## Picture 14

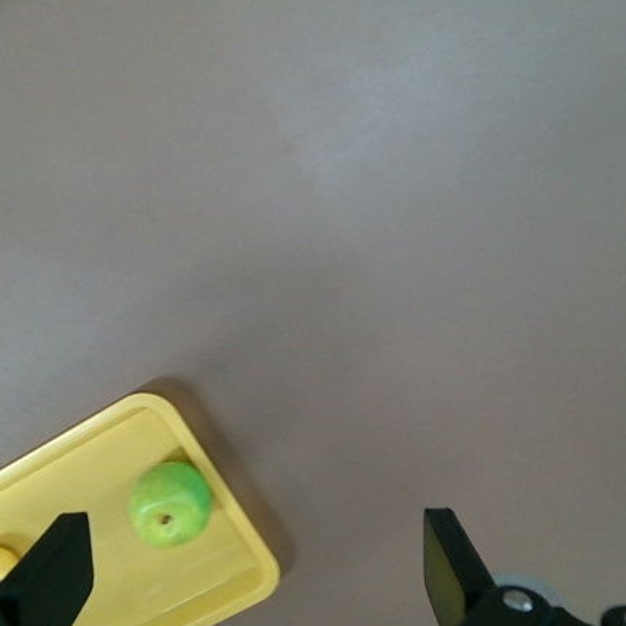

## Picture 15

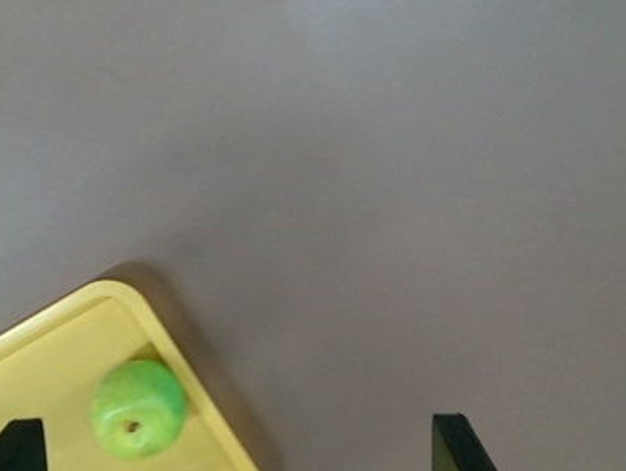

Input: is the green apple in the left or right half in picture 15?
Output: Left.
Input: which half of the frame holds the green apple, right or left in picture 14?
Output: Left.
